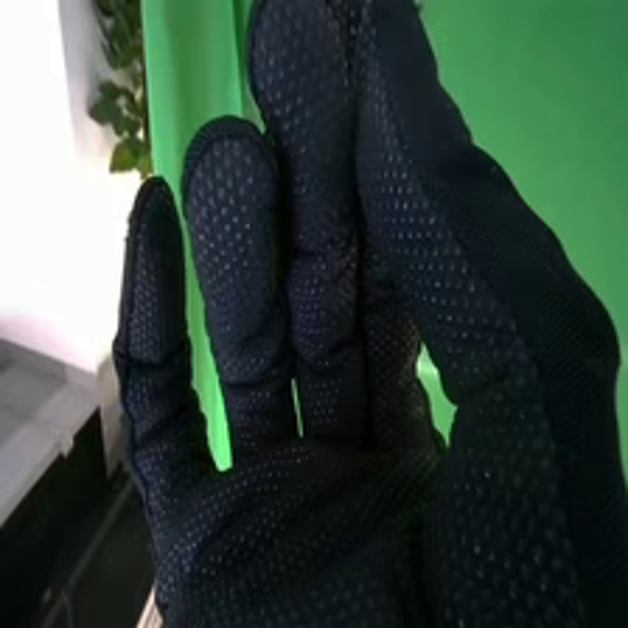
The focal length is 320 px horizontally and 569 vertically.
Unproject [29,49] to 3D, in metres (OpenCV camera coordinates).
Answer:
(-2.246, -1.154, 2.461)

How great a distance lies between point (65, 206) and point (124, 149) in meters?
0.57

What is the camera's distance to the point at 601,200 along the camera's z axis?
0.65 meters

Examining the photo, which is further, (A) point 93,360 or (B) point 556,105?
(A) point 93,360

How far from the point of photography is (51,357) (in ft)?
10.20

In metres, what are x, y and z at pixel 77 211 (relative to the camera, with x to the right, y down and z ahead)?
(-2.109, -0.495, 2.760)

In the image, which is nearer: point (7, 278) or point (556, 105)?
point (556, 105)

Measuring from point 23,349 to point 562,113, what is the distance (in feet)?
13.87

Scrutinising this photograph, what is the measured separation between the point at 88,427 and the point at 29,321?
31.28 inches

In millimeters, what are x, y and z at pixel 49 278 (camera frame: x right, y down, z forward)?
(-2499, -172, 2927)

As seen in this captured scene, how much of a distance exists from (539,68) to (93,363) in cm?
363.8

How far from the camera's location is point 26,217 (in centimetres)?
279.4

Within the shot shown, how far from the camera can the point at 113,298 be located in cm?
322.0

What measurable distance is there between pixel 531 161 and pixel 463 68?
6.98 inches

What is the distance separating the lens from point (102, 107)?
282.1cm

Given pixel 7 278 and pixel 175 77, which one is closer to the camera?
pixel 175 77

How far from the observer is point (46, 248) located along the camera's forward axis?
2.86 m

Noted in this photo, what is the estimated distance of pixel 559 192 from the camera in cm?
65.5

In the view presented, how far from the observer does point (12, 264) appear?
2917 millimetres

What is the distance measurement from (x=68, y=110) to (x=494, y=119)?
3.14m

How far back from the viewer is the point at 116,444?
11.328 ft
